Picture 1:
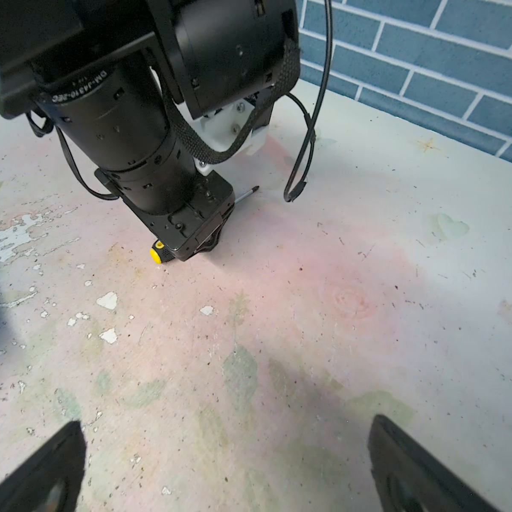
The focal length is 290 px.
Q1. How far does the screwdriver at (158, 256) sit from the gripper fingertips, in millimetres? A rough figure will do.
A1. 221

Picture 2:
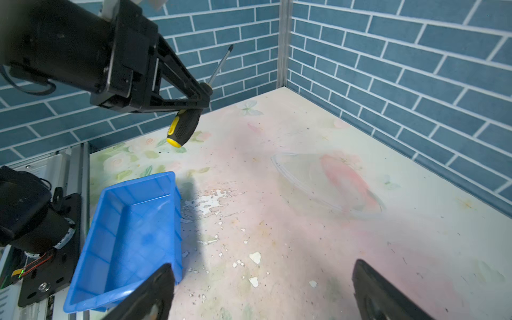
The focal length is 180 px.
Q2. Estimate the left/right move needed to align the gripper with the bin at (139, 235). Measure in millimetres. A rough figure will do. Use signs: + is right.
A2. -229

